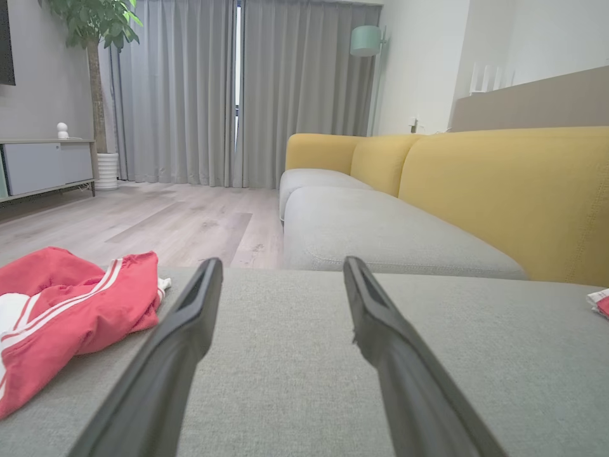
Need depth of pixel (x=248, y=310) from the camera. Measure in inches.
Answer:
14.5
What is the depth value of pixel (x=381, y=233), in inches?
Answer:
32.7
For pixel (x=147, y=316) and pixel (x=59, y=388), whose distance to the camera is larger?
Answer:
pixel (x=147, y=316)
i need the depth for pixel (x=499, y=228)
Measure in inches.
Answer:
36.8
